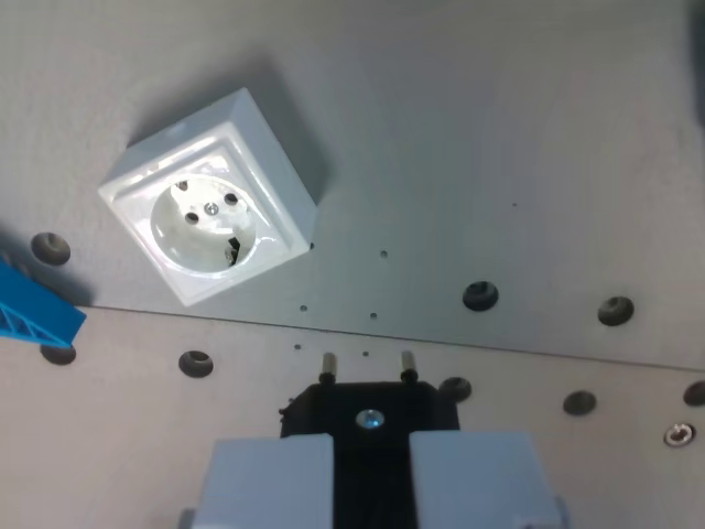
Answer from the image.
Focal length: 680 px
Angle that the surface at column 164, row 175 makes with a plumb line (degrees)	64 degrees
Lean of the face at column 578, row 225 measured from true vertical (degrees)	90 degrees
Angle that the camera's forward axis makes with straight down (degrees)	28 degrees
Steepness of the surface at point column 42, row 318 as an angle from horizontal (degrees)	88 degrees
